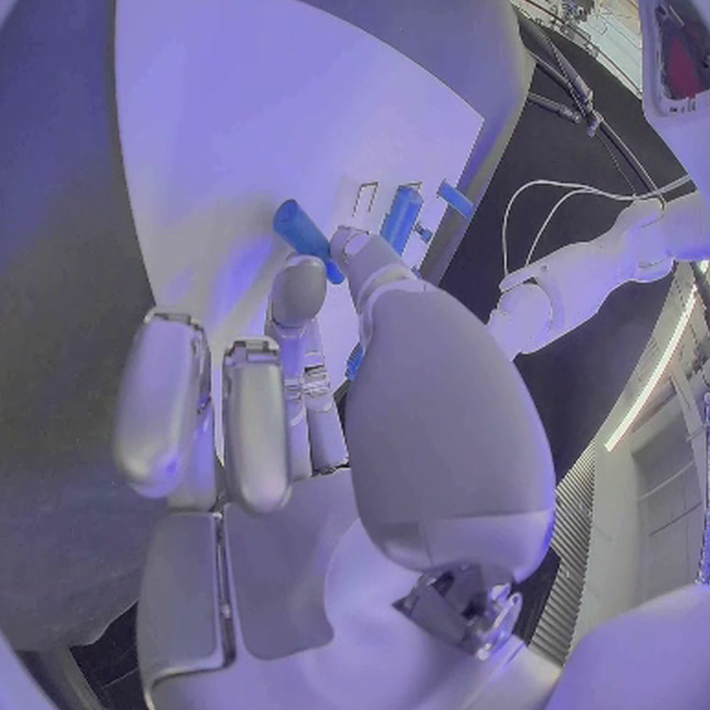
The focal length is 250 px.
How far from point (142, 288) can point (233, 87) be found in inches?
2.84

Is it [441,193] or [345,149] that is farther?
[441,193]

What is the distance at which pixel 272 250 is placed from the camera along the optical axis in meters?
0.123

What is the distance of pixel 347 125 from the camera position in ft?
0.356

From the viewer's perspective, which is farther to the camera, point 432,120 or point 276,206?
point 432,120

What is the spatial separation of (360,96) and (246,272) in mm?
97

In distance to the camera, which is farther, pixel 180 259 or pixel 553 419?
pixel 553 419

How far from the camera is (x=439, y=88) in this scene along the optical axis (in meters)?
0.146

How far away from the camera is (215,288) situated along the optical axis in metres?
0.107

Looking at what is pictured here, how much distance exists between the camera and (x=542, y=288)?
0.321 meters

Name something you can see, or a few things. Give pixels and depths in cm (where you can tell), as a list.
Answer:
- blue block [402, 217]: 16.6 cm
- short blue peg [307, 237]
- board [270, 90]: 6.8 cm

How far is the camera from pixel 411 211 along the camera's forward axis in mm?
166

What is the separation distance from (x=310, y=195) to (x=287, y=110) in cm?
4.3

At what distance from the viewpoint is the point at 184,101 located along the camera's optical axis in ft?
0.159

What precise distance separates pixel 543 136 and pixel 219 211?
811 millimetres

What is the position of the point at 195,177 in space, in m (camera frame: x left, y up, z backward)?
(0.057, 0.049, -0.067)

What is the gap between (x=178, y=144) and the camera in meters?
0.056

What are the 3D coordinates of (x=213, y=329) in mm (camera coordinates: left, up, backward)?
(76, 10, -120)
